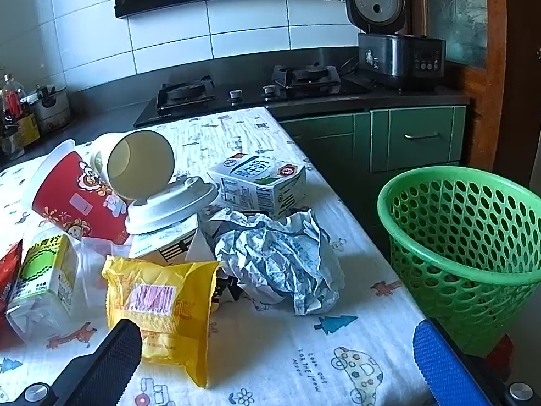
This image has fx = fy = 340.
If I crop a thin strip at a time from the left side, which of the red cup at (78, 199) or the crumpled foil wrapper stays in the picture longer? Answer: The crumpled foil wrapper
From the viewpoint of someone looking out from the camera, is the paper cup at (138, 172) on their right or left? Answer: Left
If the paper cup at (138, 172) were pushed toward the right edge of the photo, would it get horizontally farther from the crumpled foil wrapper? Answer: No
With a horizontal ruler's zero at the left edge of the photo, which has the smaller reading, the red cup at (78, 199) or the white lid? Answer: The red cup
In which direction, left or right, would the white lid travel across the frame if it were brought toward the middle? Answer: Right
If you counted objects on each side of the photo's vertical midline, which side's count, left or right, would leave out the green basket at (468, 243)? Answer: Left
